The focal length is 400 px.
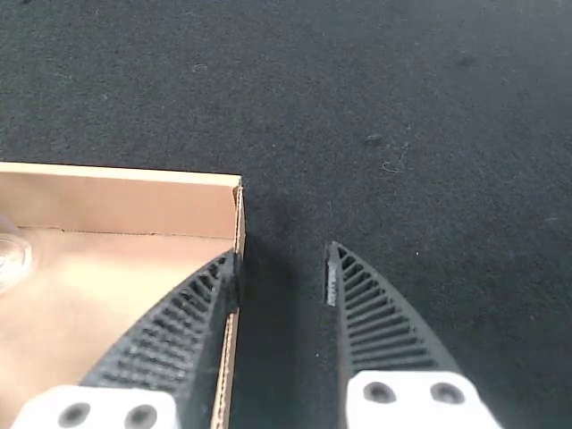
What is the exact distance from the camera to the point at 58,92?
28.3 cm

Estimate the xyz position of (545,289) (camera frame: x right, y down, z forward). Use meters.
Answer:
(0.136, 0.041, 0.209)

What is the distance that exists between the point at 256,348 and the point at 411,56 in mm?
233

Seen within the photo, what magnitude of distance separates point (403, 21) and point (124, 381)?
1.060 ft

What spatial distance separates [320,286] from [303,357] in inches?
1.45

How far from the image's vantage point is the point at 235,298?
0.435ft

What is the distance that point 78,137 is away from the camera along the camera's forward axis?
0.863ft

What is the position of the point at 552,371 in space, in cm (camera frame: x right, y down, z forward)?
(12.7, 7.5, 18.9)

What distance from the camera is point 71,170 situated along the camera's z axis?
185mm

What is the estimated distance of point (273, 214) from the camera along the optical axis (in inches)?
9.22

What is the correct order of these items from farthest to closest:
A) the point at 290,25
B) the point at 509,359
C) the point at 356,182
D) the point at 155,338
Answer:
the point at 290,25
the point at 356,182
the point at 509,359
the point at 155,338

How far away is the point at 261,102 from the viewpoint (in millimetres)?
279

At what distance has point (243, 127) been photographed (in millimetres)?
268

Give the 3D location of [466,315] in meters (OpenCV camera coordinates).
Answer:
(0.093, 0.053, 0.203)

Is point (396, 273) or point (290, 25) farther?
point (290, 25)

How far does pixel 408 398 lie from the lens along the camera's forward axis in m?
0.076

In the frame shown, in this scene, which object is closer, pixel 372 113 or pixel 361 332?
pixel 361 332

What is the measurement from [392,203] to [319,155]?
0.054m

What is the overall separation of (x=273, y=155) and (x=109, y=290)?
0.122 meters

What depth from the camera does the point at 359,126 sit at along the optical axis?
0.267m

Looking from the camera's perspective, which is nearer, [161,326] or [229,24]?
[161,326]

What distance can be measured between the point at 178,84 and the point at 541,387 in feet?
0.907

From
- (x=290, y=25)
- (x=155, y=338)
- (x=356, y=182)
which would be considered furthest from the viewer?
(x=290, y=25)
